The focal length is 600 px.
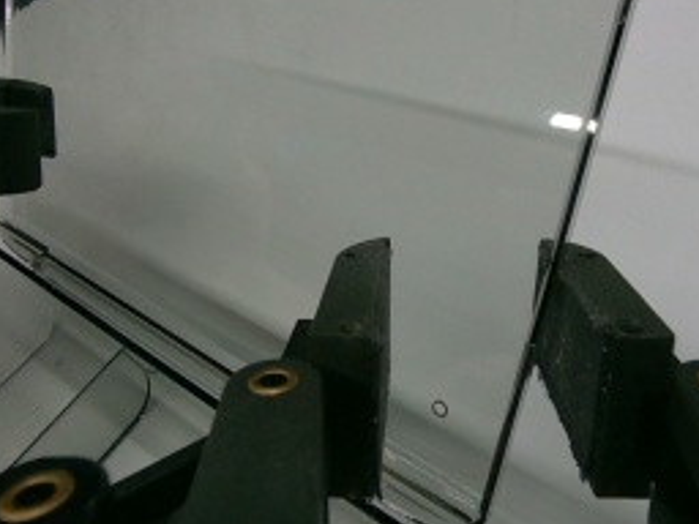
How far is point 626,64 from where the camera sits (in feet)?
0.761

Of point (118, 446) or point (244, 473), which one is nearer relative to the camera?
point (244, 473)

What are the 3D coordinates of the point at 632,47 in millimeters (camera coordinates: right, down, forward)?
(119, -91, 237)

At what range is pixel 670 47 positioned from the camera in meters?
0.231

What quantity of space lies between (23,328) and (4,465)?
0.151 feet

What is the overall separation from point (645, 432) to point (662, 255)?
0.124 metres

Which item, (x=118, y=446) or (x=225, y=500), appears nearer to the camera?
(x=225, y=500)

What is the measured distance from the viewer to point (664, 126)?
20.6cm

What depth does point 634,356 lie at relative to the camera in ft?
0.216

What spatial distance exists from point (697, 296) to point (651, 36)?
0.133m

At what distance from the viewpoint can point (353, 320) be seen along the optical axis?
0.066 meters

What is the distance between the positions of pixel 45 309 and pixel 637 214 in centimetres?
21.1

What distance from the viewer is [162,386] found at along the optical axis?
0.657 feet

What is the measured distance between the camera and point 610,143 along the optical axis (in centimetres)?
20.9

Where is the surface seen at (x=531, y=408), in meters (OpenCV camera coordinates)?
(0.050, 0.040, 0.160)

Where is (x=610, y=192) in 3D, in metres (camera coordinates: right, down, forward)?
(0.090, -0.024, 0.195)

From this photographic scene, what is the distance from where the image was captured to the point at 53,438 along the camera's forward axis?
0.662 feet

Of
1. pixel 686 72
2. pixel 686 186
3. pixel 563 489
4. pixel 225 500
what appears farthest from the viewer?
pixel 686 72

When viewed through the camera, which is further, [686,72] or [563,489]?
[686,72]

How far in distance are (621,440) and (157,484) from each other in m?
0.053

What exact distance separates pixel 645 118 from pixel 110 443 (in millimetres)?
216

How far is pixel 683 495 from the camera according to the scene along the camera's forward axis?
0.209 feet

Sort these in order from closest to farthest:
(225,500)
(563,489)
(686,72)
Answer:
(225,500)
(563,489)
(686,72)
